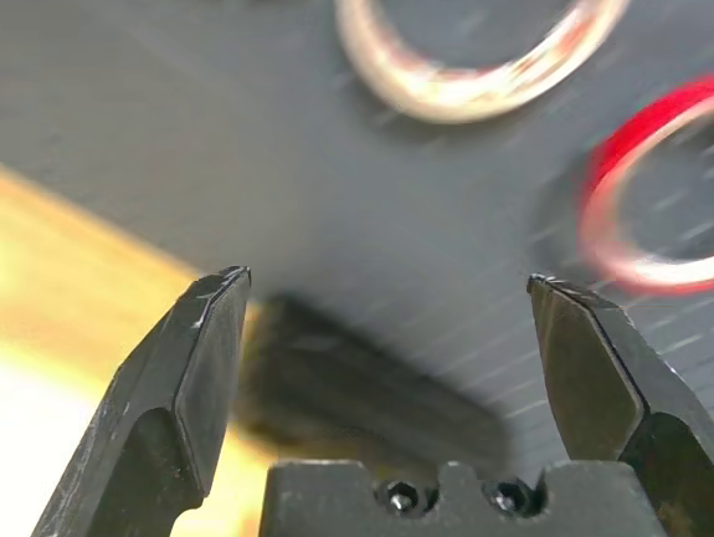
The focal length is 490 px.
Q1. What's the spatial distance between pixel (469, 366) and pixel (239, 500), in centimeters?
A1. Approximately 16.1 cm.

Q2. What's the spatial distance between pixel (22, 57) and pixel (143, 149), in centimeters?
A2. Approximately 6.1 cm.

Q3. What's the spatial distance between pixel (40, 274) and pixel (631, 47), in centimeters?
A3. Approximately 28.8 cm.

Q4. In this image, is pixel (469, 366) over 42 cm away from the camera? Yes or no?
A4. no

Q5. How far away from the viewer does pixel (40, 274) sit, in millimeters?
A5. It's about 252 mm away.

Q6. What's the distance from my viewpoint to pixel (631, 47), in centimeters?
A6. Looks like 18.2 cm.

